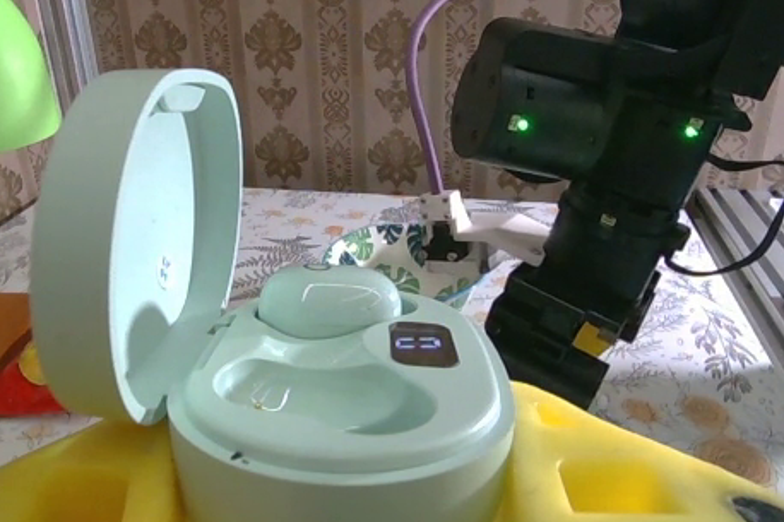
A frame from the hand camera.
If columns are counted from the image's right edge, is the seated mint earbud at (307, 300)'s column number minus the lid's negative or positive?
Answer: negative
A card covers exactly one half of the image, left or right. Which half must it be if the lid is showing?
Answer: right
